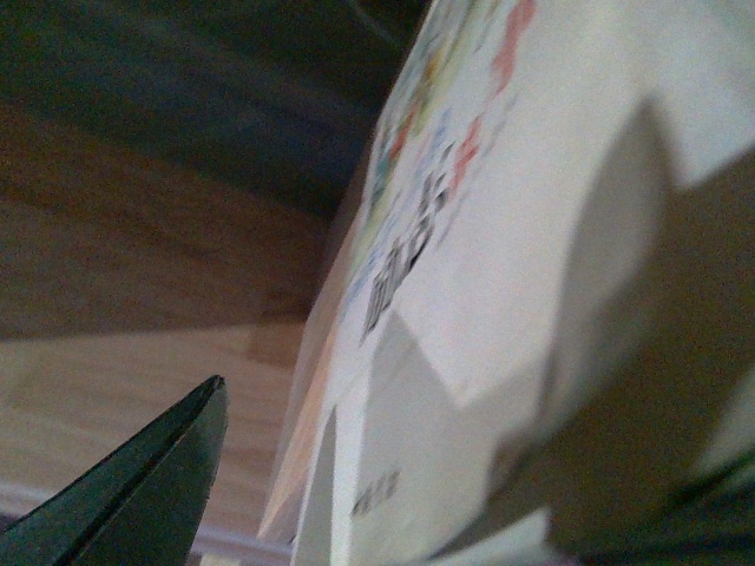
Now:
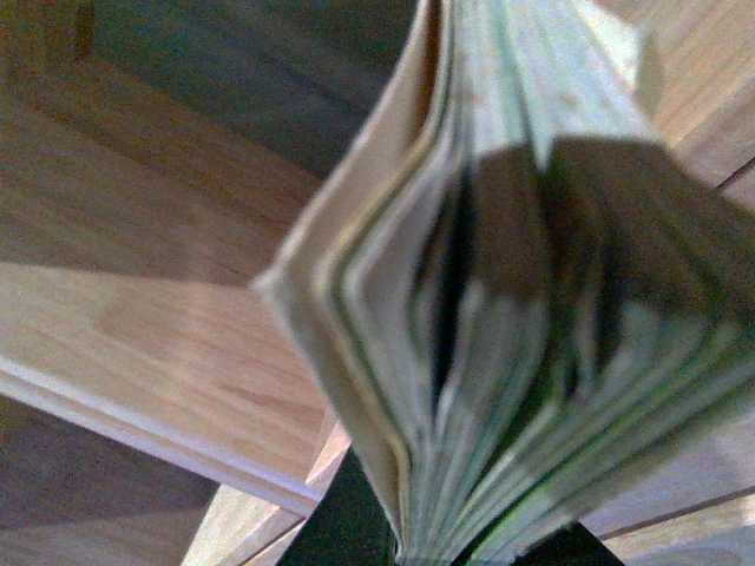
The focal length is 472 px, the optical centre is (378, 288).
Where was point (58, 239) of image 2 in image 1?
out of view
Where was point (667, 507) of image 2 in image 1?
hidden
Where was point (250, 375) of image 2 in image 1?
hidden
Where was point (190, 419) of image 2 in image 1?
hidden
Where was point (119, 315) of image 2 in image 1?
[35, 386]
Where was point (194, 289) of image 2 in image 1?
[120, 342]
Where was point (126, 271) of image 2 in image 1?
[41, 335]
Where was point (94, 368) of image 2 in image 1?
[7, 451]
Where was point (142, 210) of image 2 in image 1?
[56, 264]
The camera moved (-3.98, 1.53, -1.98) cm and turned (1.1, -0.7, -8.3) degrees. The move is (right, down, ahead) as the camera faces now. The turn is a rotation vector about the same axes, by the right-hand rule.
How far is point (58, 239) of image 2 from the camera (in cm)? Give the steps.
Match in image 1: out of view, so can't triangulate
Depth by eye ≈ 29.6 cm
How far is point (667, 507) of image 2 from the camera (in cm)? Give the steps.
Match in image 1: hidden, so can't triangulate
Depth by eye ≈ 25.4 cm
